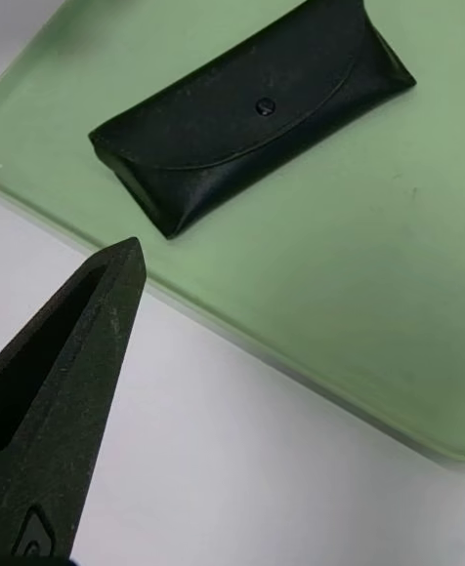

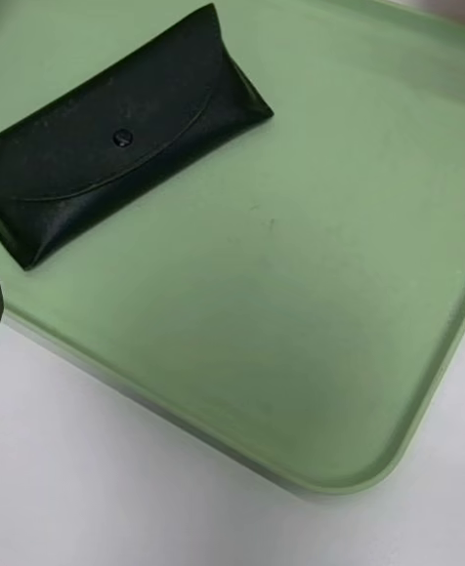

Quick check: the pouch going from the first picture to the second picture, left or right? Left
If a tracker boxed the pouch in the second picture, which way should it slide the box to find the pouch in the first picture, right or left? Right
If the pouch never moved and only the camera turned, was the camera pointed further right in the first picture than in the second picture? No
